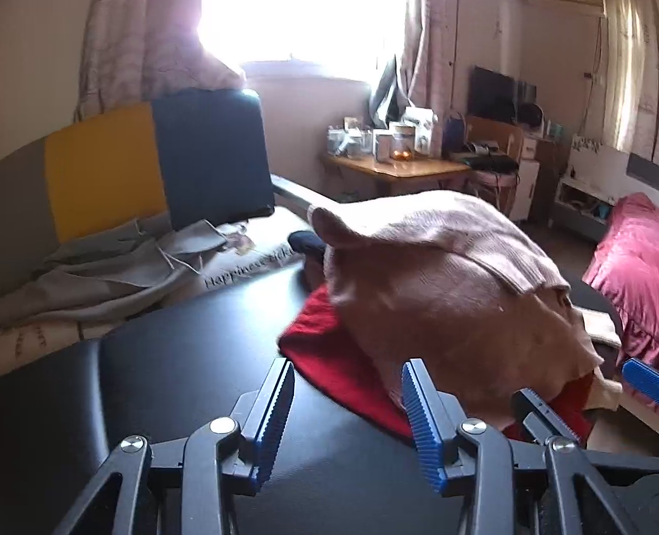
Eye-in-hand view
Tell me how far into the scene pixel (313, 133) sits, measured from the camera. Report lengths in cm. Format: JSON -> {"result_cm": 139.4}
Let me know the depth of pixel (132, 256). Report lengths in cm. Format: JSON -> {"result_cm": 74.8}
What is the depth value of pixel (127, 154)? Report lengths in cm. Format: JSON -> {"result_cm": 76.1}
